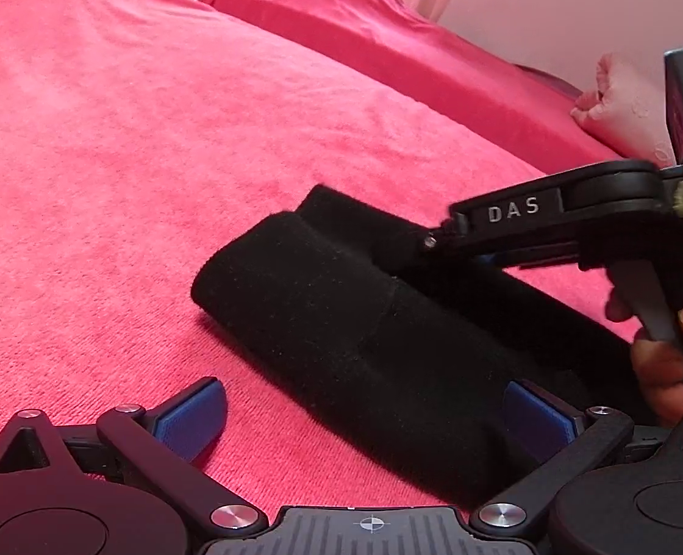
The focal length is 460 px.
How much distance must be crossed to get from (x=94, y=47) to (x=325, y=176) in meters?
0.256

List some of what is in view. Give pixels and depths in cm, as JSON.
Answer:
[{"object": "pink bedspread", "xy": [45, 135], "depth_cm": 24.0}, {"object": "pale pillow", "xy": [624, 110], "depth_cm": 82.1}, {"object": "black pants", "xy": [350, 323], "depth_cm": 17.8}, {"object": "pink cover", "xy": [382, 19], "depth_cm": 97.7}]

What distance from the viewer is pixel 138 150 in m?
0.264

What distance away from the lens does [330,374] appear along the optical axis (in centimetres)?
16.4

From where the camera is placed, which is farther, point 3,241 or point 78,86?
point 78,86

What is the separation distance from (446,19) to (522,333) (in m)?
1.495

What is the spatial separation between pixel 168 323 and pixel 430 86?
818 millimetres

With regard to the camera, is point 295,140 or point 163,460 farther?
point 295,140

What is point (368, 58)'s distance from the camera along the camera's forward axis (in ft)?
2.808

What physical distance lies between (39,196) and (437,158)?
1.022 ft

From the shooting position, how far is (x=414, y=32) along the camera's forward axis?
3.370 ft

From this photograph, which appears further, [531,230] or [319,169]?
[319,169]

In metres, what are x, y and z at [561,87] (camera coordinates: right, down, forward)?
(0.716, -0.629, 1.280)

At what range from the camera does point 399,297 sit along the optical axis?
194 mm

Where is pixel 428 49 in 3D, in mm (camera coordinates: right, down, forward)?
(193, -522, 937)

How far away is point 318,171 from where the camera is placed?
1.023 feet

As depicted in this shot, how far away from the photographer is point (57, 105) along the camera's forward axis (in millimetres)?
266

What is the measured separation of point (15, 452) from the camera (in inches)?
3.04
